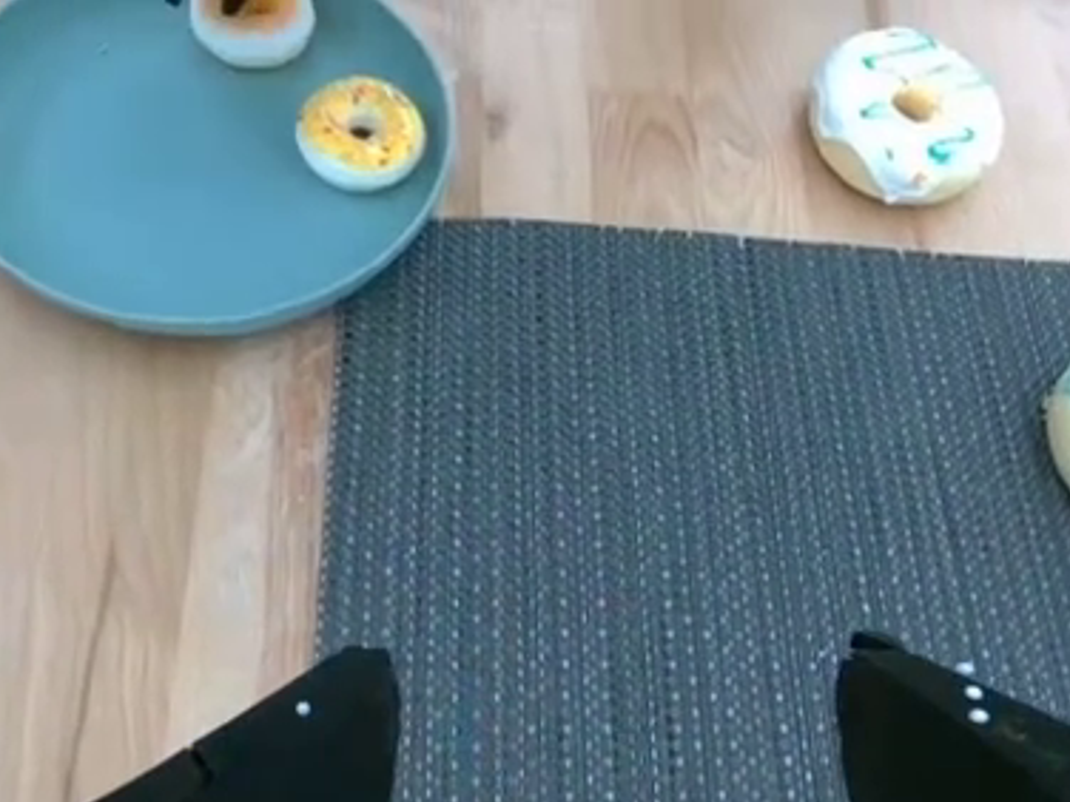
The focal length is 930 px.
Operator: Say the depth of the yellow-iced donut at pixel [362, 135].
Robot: 34.8 cm
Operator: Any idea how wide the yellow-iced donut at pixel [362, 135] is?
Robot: 4.7 cm
